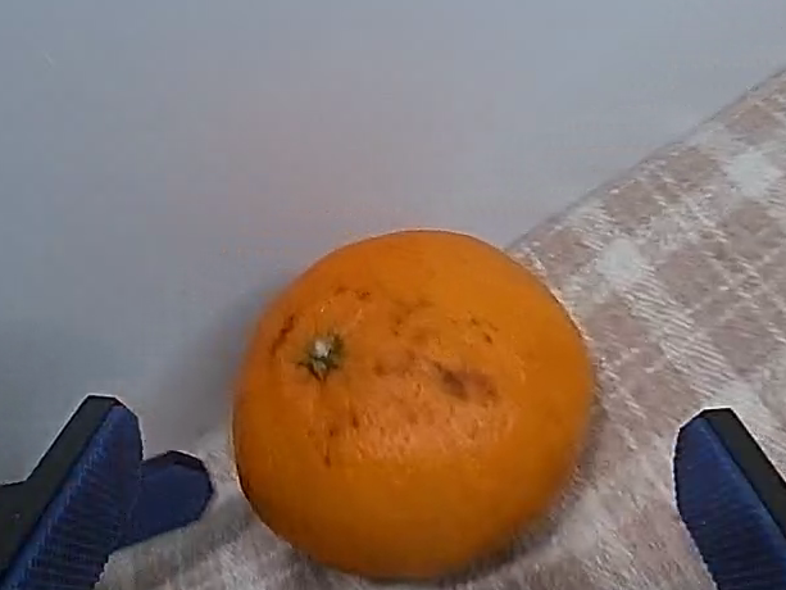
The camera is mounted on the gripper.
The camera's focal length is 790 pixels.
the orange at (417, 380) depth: 127 mm
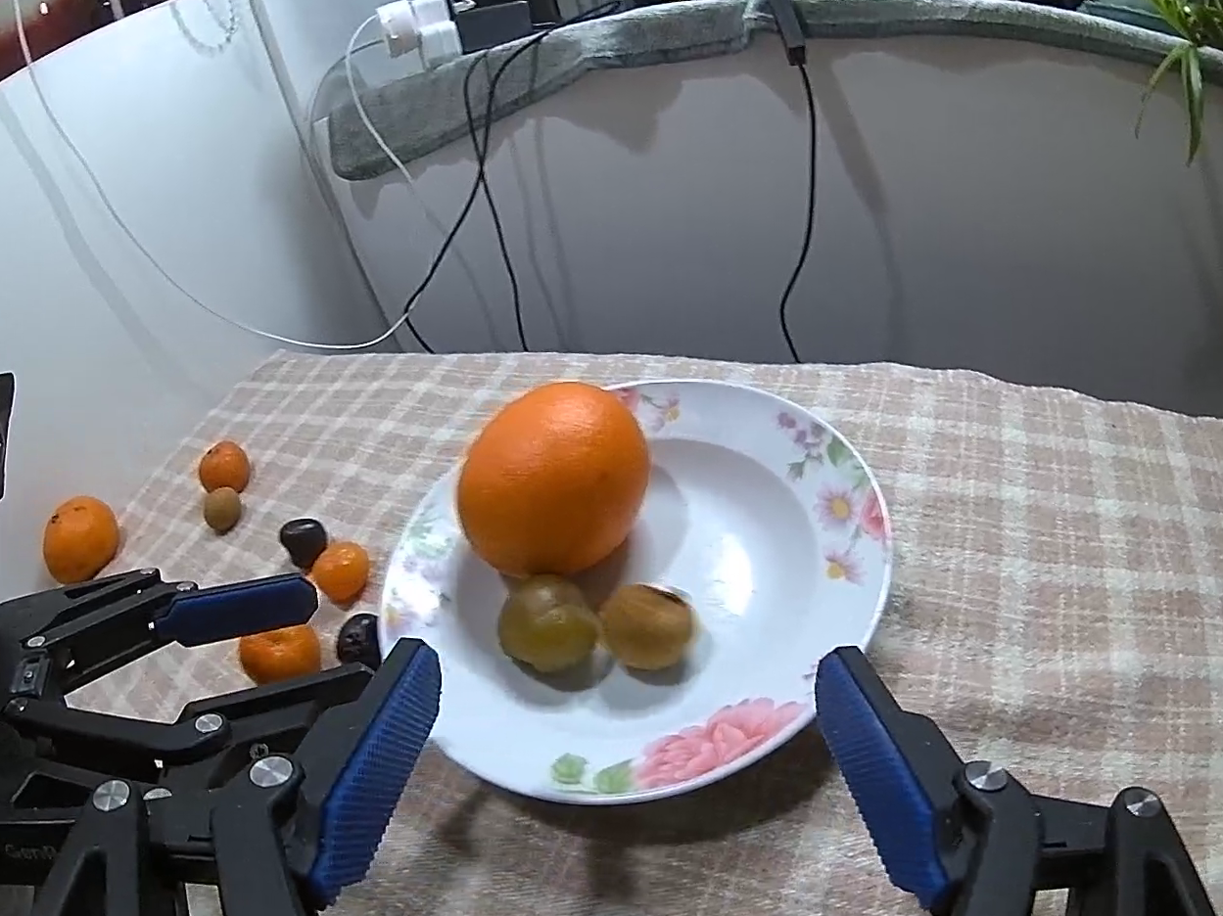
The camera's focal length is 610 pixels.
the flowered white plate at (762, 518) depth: 223 mm
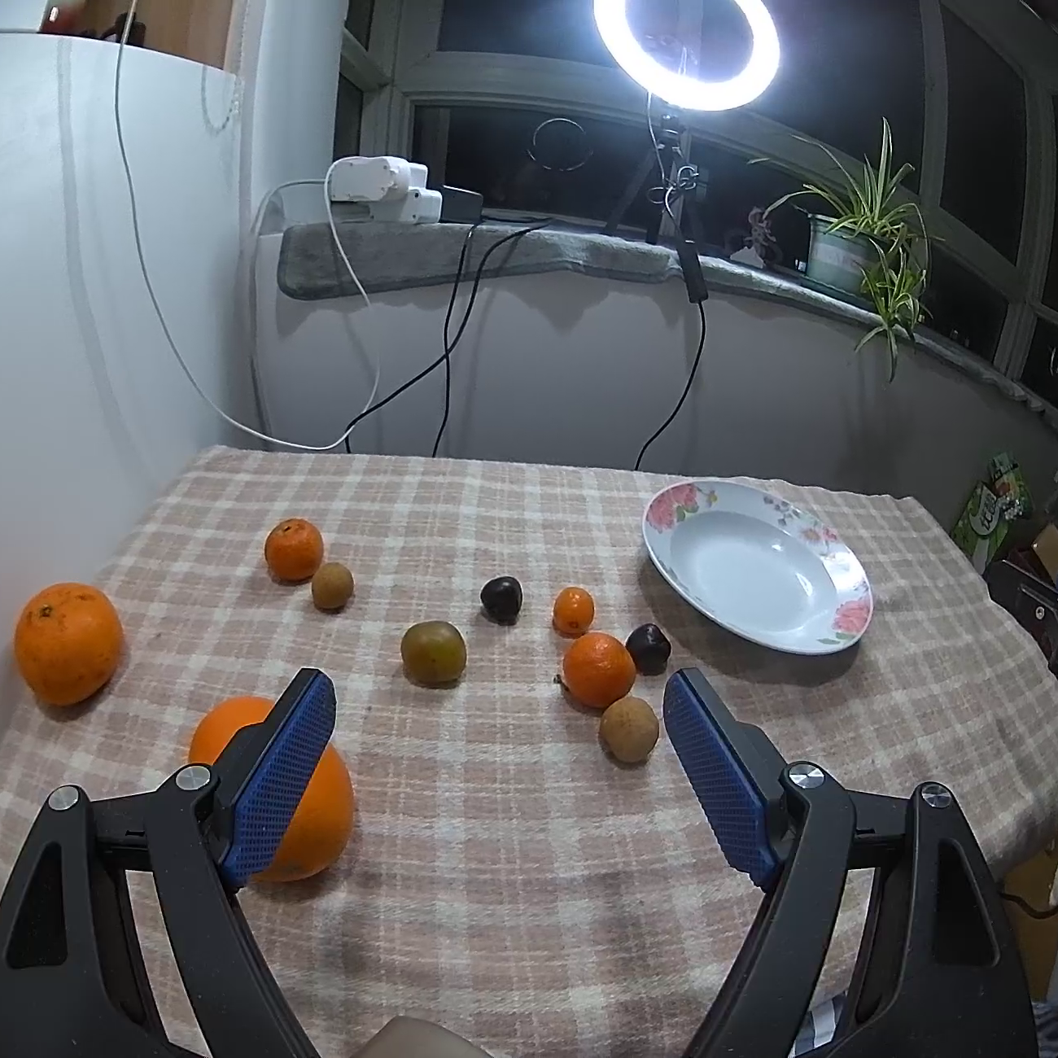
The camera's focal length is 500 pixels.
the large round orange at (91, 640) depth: 197 mm
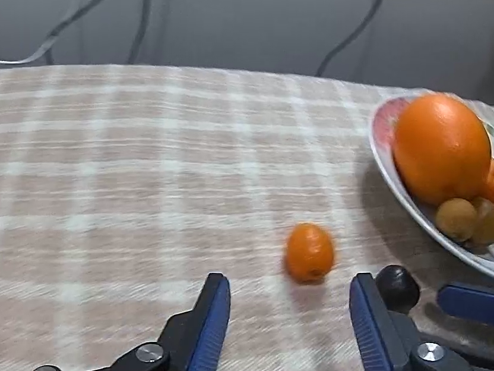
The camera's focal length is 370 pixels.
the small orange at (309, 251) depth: 169 mm
